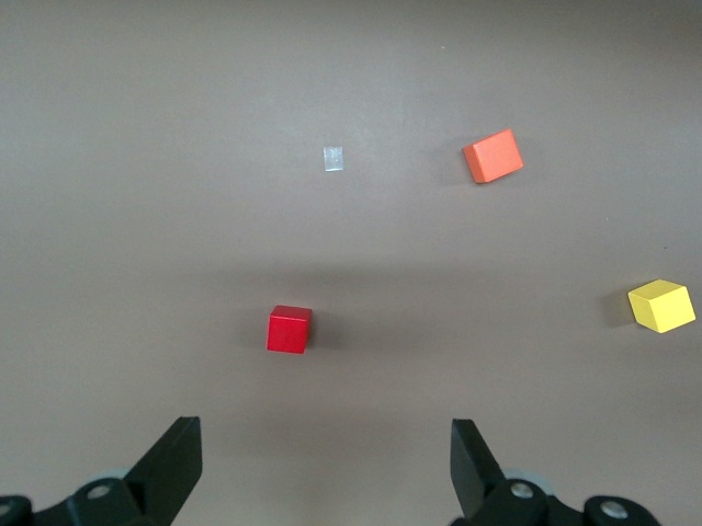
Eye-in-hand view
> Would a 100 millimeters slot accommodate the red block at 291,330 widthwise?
Yes.
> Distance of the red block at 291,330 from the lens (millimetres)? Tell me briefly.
Somewhere near 549 millimeters.
